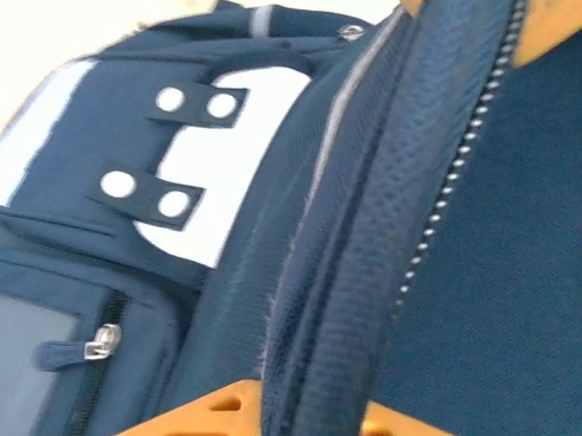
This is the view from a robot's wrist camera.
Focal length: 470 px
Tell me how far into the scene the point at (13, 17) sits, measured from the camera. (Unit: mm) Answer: 433 mm
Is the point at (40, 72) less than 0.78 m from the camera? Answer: Yes
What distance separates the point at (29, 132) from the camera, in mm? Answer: 260 mm
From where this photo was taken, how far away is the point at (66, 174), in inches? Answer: 9.3 in
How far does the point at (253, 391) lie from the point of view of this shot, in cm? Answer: 8.2 cm
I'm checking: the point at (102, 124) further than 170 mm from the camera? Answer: Yes
